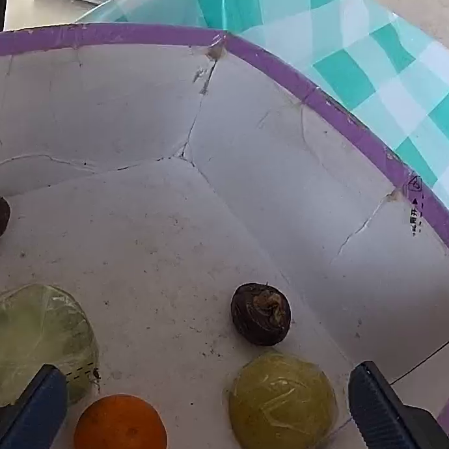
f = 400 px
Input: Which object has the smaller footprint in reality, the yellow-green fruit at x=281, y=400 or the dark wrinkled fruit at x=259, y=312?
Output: the dark wrinkled fruit
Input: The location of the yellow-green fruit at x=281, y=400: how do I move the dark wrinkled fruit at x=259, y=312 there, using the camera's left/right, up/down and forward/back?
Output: 0.3 inches right, 1.6 inches down, 1.5 inches back
